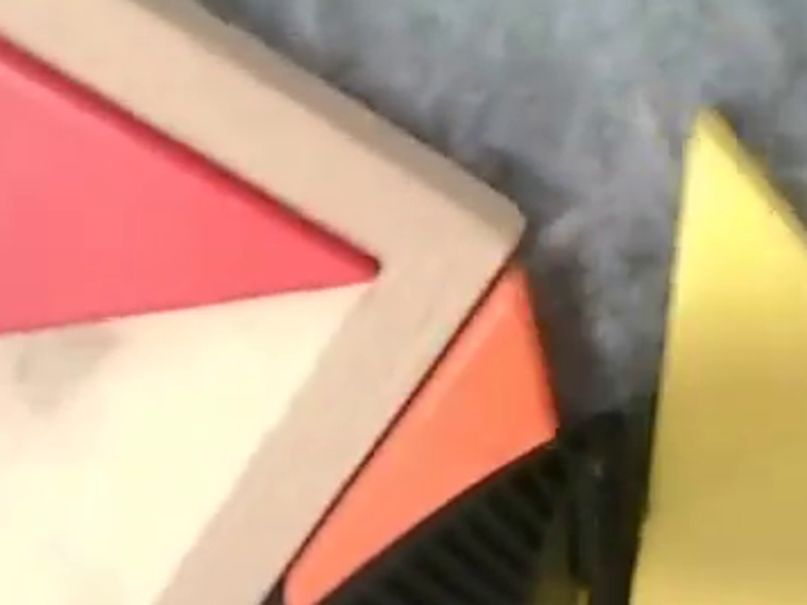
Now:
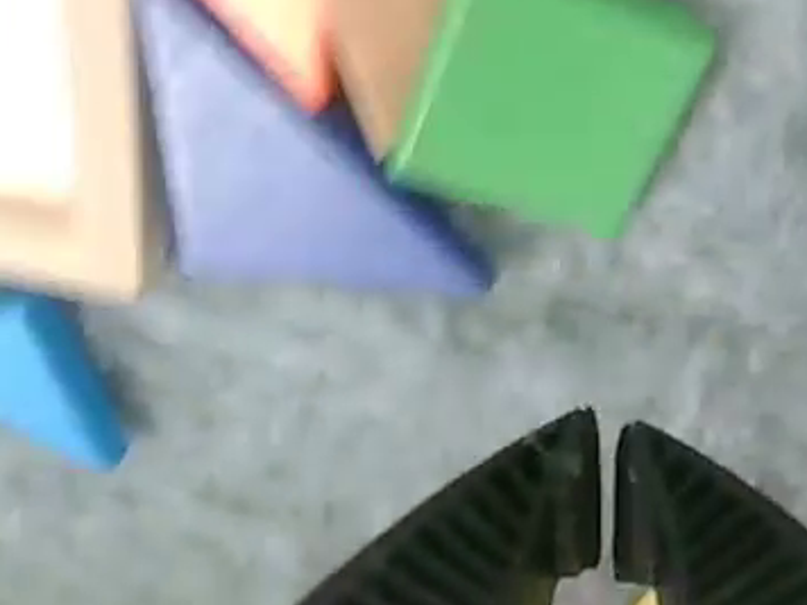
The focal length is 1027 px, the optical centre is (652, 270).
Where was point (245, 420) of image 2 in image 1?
out of view
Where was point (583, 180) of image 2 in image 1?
out of view
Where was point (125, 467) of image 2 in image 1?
out of view
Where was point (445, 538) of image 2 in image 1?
on the gripper
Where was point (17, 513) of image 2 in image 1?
out of view
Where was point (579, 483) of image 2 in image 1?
on the gripper
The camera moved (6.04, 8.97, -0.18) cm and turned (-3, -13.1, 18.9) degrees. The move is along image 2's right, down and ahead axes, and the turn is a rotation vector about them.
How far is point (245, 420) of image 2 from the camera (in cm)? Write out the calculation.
Match in image 1: out of view, so can't triangulate
Depth ≈ 18.1 cm
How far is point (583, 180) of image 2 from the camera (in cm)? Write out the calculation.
Match in image 1: out of view, so can't triangulate
Depth ≈ 14.7 cm
